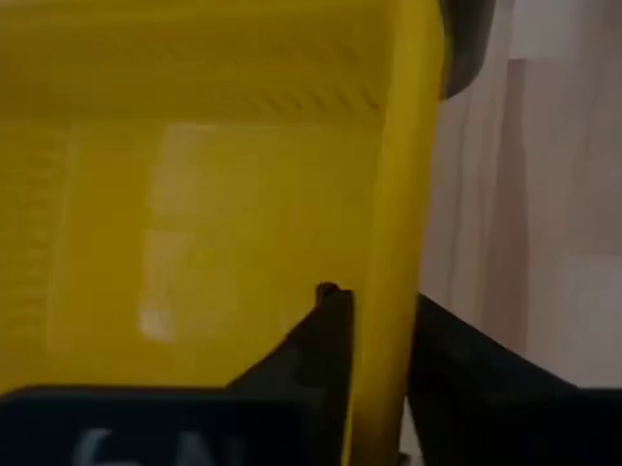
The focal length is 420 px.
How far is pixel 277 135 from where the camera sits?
17.0 cm

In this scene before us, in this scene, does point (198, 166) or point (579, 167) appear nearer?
point (198, 166)

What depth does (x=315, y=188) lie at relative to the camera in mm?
162

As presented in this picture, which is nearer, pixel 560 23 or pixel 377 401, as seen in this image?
pixel 377 401

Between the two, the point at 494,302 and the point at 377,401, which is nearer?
the point at 377,401

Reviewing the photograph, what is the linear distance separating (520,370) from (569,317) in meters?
0.231

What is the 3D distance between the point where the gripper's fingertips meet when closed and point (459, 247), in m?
0.201

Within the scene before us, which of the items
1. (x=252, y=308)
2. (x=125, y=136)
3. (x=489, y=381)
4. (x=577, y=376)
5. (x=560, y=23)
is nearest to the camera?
(x=489, y=381)

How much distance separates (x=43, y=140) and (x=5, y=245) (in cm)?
4.9

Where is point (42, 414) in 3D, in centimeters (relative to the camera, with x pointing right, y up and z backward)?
(-2.2, -1.5, -3.5)

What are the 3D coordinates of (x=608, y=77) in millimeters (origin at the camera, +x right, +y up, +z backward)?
(223, 117, -296)

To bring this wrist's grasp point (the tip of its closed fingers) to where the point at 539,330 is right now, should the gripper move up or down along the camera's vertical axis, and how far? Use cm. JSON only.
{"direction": "down", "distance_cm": 4.2}

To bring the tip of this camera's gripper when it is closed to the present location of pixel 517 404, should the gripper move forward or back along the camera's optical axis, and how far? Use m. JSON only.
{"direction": "back", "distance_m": 0.057}

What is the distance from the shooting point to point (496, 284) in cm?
27.2

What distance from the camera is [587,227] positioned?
0.868 feet

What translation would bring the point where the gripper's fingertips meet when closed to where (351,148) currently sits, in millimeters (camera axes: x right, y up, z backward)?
(-3, 52, -50)

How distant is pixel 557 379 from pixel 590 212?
25.8 cm

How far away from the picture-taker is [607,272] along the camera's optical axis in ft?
0.824

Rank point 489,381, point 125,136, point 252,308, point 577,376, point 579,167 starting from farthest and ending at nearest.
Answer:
point 579,167
point 577,376
point 125,136
point 252,308
point 489,381

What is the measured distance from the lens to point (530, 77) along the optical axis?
12.50 inches

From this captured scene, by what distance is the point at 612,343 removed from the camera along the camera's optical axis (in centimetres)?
23.7

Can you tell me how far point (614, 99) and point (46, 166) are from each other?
0.360m

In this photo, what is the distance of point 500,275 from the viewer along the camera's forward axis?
0.273 meters

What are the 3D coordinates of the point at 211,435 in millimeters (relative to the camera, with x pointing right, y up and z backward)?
(-8, -17, -35)

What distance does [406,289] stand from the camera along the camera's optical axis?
71mm

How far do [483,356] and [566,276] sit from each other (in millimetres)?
237
